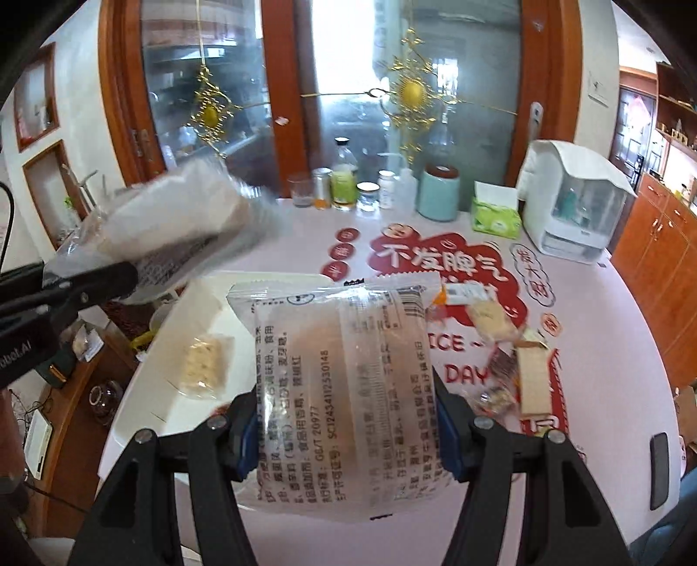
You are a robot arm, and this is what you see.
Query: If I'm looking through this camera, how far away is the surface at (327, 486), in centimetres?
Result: 7.5 centimetres
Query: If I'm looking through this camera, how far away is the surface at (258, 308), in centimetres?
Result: 10.1 centimetres
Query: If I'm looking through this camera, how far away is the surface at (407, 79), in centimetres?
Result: 49.3 centimetres
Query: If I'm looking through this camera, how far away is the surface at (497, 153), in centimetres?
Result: 58.3 centimetres
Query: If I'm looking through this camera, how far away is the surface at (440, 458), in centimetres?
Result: 7.9 centimetres
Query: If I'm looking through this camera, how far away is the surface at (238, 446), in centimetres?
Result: 6.6 centimetres
